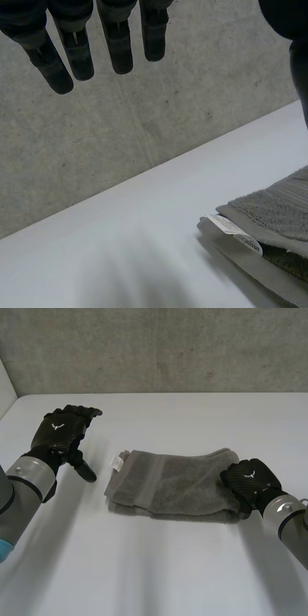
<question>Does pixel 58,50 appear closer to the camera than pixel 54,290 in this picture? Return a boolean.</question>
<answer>false</answer>
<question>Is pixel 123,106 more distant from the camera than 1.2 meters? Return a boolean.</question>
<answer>false</answer>
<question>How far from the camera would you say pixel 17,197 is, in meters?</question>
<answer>Somewhere near 0.585 meters.</answer>
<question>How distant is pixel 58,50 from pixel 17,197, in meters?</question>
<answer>approx 0.353 meters</answer>
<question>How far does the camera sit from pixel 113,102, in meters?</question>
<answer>Close to 0.640 meters.</answer>
